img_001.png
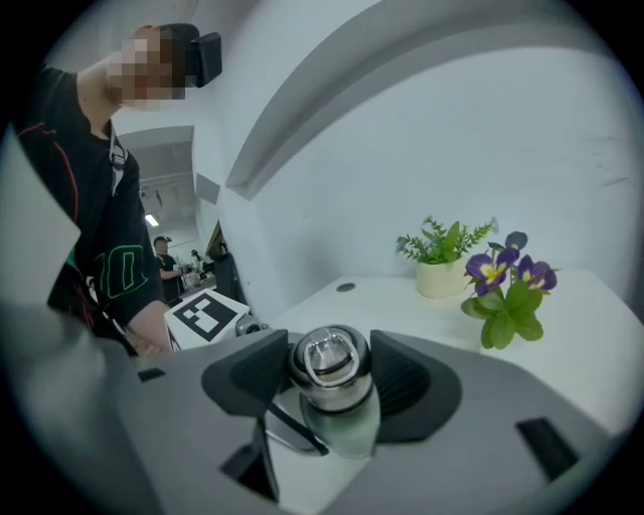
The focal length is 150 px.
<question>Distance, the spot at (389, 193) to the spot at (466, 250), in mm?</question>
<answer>252</answer>
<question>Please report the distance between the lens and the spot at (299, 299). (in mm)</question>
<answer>957</answer>
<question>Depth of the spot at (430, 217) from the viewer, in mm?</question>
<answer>304</answer>
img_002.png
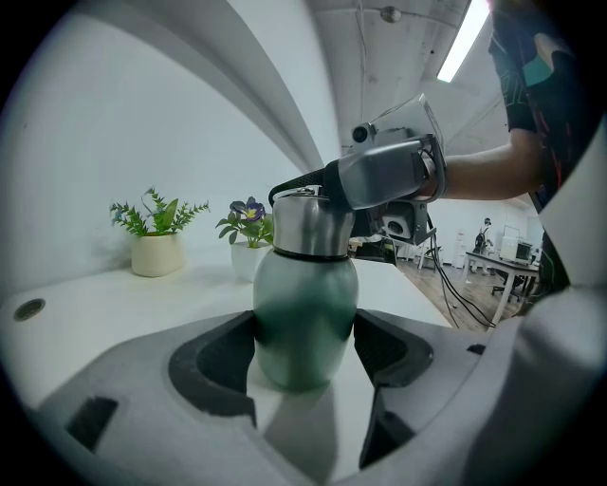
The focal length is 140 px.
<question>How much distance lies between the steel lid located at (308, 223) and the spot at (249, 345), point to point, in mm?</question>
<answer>81</answer>
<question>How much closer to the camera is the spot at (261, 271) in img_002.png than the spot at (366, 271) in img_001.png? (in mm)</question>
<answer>465</answer>
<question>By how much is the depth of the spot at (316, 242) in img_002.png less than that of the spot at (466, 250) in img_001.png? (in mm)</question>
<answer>195</answer>
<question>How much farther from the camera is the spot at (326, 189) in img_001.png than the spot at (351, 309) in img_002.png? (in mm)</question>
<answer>479</answer>
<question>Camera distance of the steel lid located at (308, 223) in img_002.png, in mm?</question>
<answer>64</answer>
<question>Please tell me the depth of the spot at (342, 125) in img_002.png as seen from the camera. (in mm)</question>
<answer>2533</answer>
